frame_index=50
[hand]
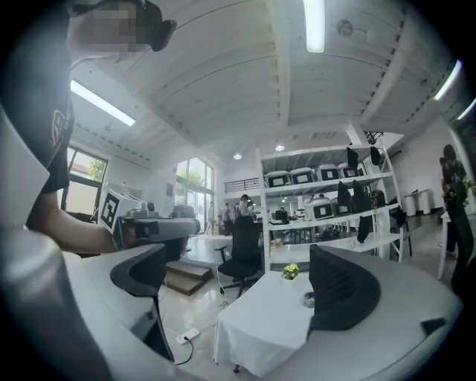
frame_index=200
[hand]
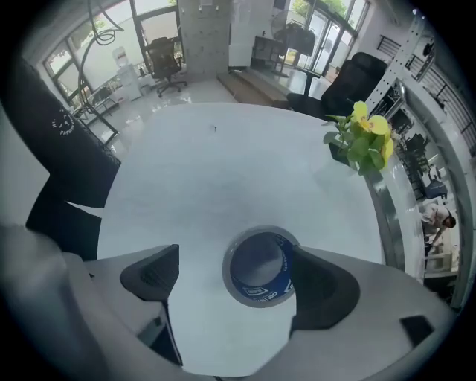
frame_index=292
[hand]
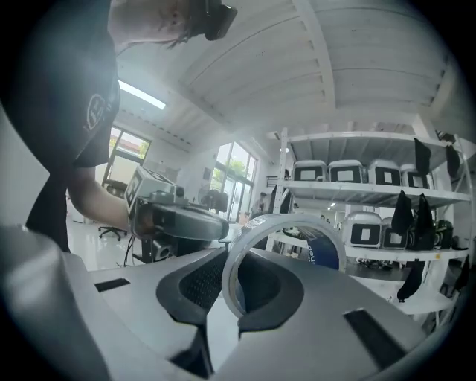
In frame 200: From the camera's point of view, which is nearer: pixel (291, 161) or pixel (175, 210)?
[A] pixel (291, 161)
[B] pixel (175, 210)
B
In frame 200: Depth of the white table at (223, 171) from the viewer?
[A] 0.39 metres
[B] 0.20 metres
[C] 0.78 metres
B
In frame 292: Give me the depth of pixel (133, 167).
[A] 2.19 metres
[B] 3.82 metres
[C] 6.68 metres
A
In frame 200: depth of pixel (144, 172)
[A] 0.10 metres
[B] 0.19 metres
B
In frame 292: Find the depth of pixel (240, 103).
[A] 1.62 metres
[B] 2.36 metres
A
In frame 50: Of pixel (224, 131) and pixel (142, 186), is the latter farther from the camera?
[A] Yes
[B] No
A
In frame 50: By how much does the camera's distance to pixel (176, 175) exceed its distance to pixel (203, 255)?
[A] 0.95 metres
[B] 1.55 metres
B
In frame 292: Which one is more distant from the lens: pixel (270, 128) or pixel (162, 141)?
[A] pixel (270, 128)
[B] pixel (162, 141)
B
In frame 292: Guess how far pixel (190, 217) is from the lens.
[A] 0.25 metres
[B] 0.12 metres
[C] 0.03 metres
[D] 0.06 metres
B
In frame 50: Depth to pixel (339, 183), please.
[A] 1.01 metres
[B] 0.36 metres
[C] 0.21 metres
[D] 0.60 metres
A
